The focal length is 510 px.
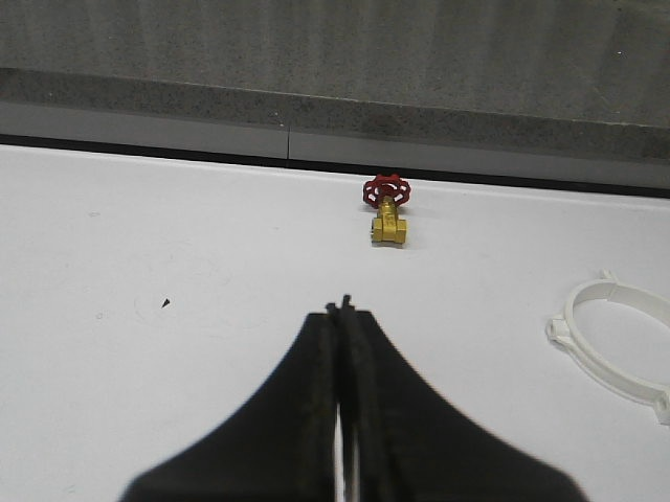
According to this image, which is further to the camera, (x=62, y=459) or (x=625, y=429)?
(x=625, y=429)

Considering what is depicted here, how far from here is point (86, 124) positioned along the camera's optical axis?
59.8 centimetres

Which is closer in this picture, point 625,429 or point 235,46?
point 625,429

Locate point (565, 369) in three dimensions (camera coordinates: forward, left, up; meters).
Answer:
(0.417, -0.185, -0.114)

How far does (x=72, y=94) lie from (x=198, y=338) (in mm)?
337

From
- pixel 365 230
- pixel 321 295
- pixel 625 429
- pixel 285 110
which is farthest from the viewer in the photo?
pixel 285 110

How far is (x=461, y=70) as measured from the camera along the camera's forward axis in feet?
1.952

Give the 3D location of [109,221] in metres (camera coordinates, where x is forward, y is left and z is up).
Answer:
(0.517, 0.227, 0.007)

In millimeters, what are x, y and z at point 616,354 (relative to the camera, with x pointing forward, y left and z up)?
(432, -234, -105)

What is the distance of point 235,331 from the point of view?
0.421 meters

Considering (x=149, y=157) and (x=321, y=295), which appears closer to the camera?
(x=321, y=295)

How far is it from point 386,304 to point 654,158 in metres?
0.388

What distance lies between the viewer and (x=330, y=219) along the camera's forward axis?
551 millimetres

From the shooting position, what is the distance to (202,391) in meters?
0.374

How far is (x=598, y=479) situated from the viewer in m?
0.345

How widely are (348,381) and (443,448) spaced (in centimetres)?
3.5

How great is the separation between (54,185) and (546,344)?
515 mm

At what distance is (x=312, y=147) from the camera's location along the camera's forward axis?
0.609 metres

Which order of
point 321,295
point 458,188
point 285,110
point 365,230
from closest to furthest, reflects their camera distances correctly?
point 321,295 → point 365,230 → point 285,110 → point 458,188

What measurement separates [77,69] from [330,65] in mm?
274

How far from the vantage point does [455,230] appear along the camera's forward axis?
0.552 metres

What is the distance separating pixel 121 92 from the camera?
0.567 meters

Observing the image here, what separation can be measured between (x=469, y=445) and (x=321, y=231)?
1.533 feet
